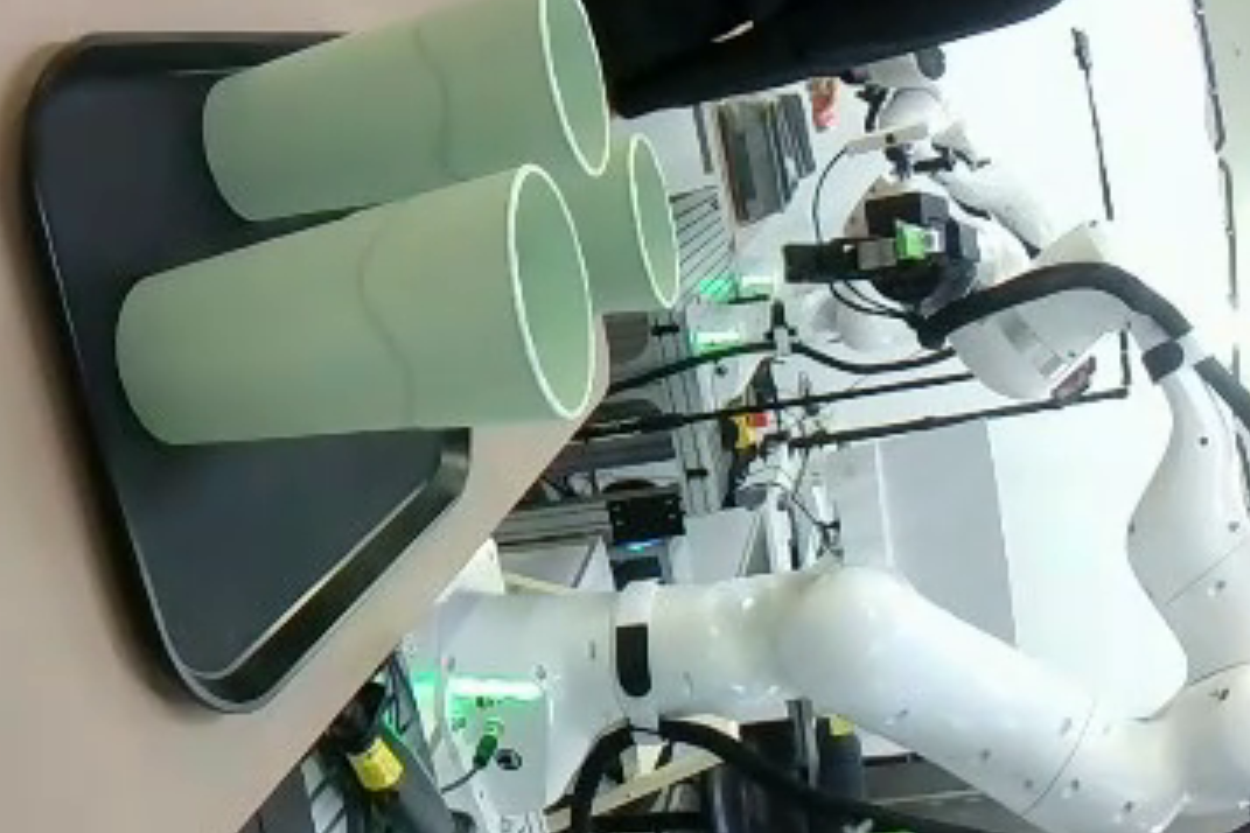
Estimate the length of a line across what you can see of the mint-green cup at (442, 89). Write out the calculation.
Real size ≈ 16.9 cm
Endpoints: (205, 124), (600, 67)
Apparent size = sqrt((600 - 205)^2 + (124 - 67)^2) = 399 px
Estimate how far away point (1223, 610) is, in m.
0.899
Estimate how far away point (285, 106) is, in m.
0.500
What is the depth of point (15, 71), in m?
0.407
